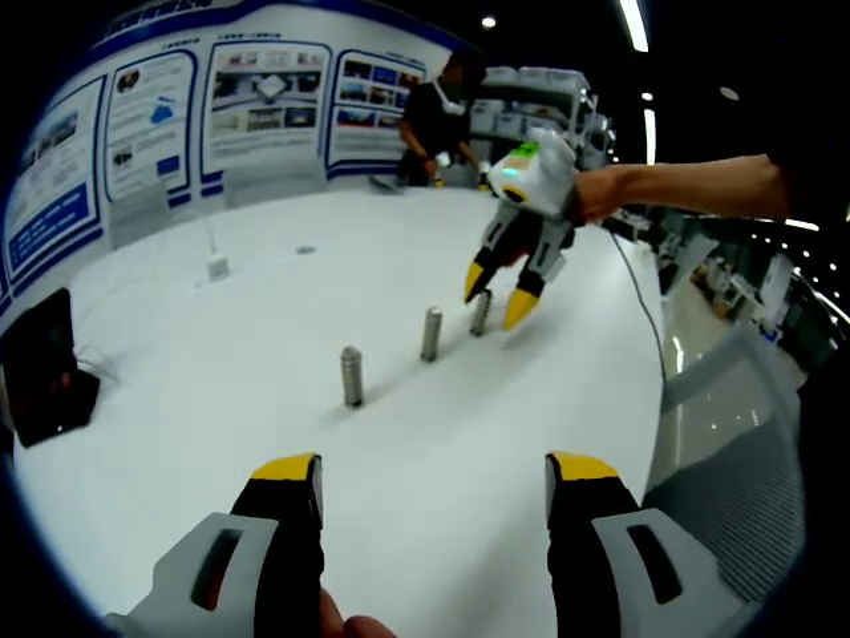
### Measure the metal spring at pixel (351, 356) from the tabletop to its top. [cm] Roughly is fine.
I'd say 6 cm.

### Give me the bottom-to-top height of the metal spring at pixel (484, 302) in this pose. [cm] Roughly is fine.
It's 5 cm tall.

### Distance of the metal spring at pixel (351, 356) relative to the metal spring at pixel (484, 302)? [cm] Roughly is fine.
That's roughly 16 cm.

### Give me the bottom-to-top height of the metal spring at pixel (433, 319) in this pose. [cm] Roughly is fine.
Its top is 5 cm up.

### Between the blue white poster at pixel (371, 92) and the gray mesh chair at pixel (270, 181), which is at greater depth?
My answer is the blue white poster.

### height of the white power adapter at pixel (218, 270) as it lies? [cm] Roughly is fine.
It stands 4 cm high.

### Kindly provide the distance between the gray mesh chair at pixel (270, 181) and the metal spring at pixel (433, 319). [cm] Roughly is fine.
About 97 cm, straight-line.

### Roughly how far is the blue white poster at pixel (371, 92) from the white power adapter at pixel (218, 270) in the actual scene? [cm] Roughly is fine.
~235 cm

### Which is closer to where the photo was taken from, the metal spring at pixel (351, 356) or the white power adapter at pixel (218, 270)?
Should be the metal spring.

